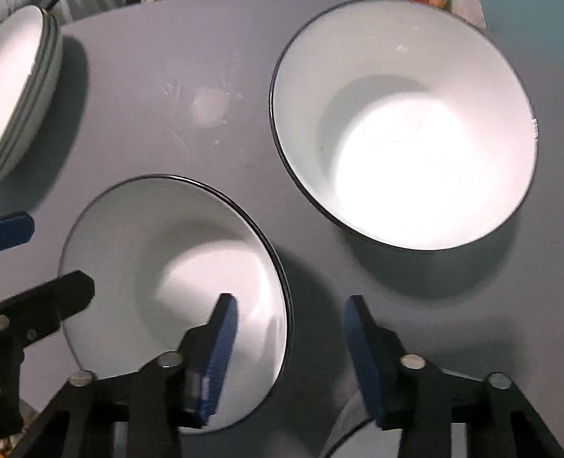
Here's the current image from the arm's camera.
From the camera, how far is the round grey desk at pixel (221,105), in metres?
It's 0.157 metres away.
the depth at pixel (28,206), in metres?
Pixel (28,206) sits about 0.177 metres away.
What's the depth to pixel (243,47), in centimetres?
It's roughly 15.6 centimetres from the lens.
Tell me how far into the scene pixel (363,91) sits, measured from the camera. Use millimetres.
Around 129 millimetres.
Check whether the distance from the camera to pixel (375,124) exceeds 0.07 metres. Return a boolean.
True
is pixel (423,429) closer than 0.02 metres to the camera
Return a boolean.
False
